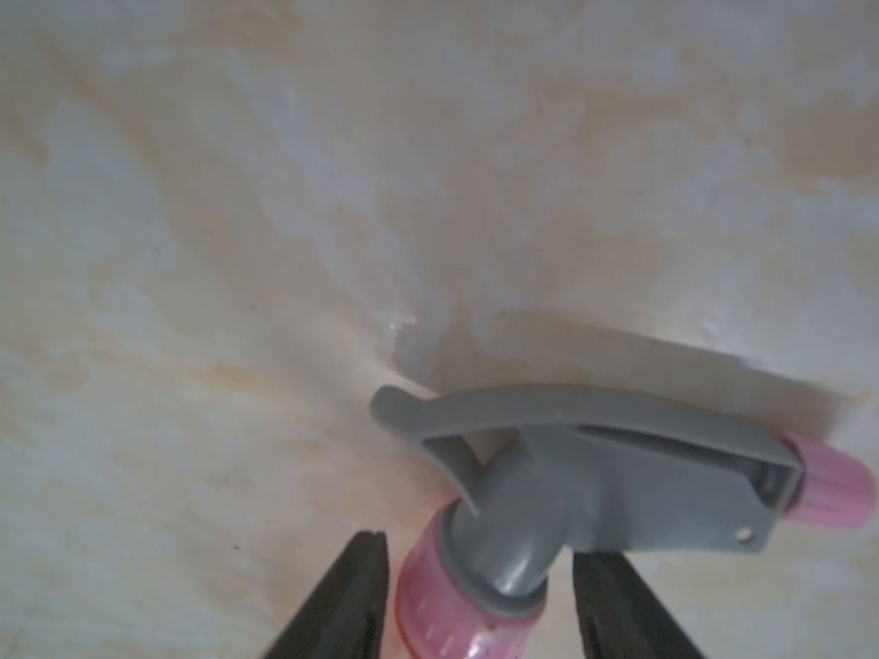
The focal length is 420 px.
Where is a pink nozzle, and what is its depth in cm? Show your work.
Position in the image: (835, 500)
Edge pixels: (828, 445), (828, 526)
Size in the image = 526 − 445 = 81 px
Actual size ≈ 1.4 cm
Depth = focal length × actual size / size in the image = 420 × 1.4 / 81 = 7.3 cm
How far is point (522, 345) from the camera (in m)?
0.081
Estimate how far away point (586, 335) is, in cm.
7.7
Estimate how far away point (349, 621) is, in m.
0.067
